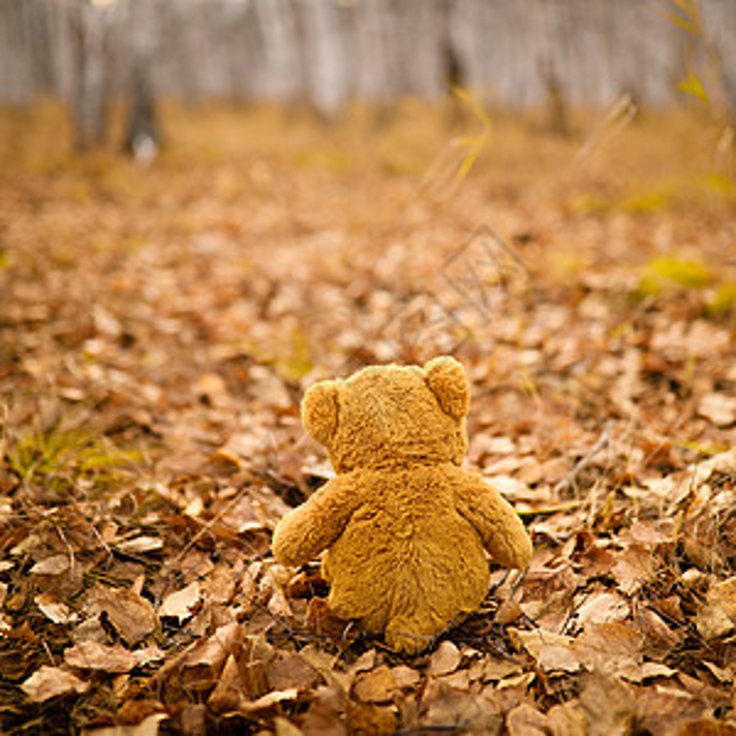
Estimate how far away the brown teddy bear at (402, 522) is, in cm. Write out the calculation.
Edge pixels: (404, 365), (406, 654)
True size ~ 24.7 cm
Apparent size = sqrt((406 - 404)**2 + (654 - 365)**2) = 289 px
Focal length ~ 790 px
Depth = focal length * true size / apparent size = 790 * 24.7 / 289 = 67.5 cm
